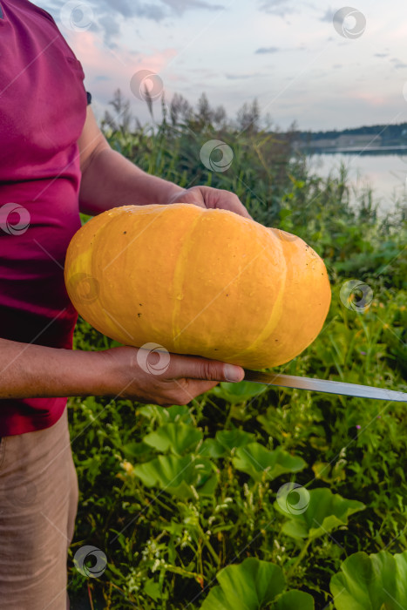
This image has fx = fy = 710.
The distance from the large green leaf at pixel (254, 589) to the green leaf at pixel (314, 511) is 0.22 meters.
